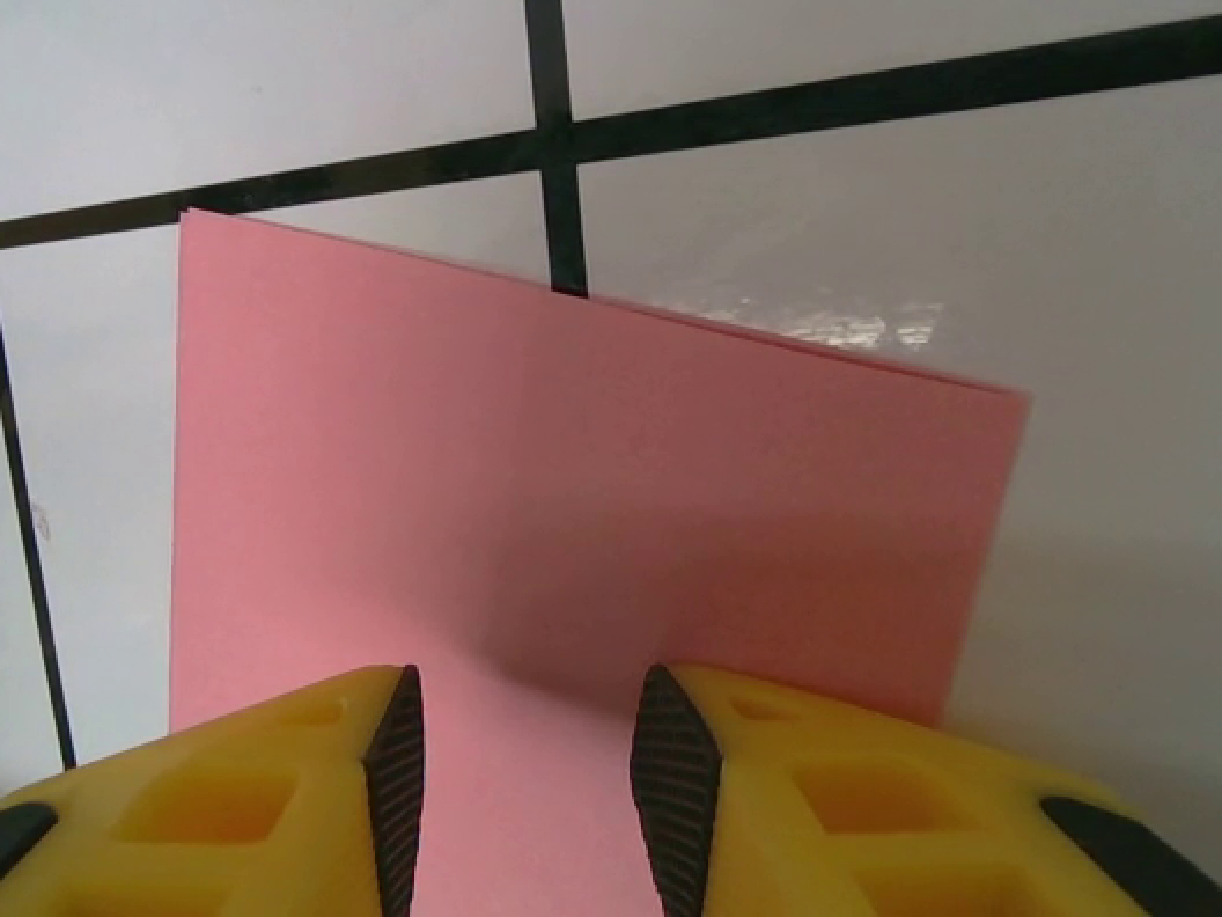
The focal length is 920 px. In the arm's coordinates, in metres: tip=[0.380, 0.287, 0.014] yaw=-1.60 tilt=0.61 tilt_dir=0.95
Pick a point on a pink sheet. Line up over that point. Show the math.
Pink sheet: pixel (570, 478)
Spot straight below the gripper: (565, 688)
Gap right in the image ≈ 0.001 m
Gap up in the image ≈ 0.024 m
Image right, in the arm's axes = (cos(yaw), sin(yaw)) = (cos(-1.60), sin(-1.60)) = (-0.029, -1.000)
Image up, in the arm's axes = (-sin(yaw), cos(yaw)) = (1.000, -0.029)
Move = gap right × image right + gap up × image up = 0.001 × (-0.029, -1.000) + 0.024 × (1.000, -0.029) = (0.024, -0.002) m
Target = tip + move = (0.380, 0.287) + (0.024, -0.002) = (0.404, 0.285) m
Length of the move = √(0.024² + (-0.002)²) = 0.024 m
Already lined up (within 0.02 m)? 0.024 ≥ 0.02, so no
